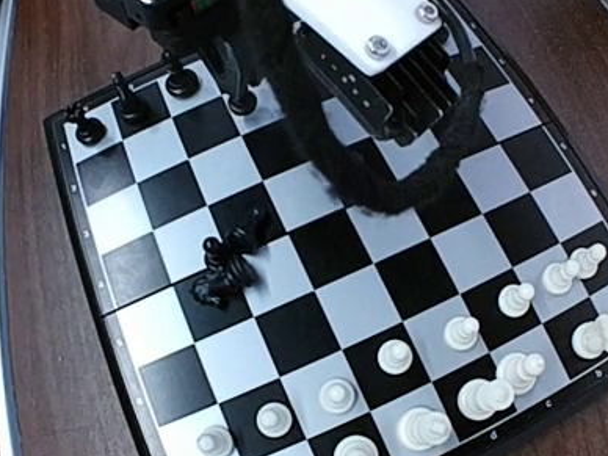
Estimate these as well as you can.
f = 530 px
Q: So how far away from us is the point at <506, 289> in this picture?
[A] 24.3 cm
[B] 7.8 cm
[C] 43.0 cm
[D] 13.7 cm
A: A
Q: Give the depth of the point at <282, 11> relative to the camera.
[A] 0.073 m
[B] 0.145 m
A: A
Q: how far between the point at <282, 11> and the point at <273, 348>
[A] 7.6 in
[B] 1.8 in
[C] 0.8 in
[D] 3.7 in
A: A
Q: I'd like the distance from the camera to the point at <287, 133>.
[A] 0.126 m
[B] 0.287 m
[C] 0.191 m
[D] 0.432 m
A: B
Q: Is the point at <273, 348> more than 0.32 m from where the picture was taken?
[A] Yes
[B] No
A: B
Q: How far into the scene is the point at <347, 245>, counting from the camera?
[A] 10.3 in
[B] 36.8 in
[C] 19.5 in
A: A
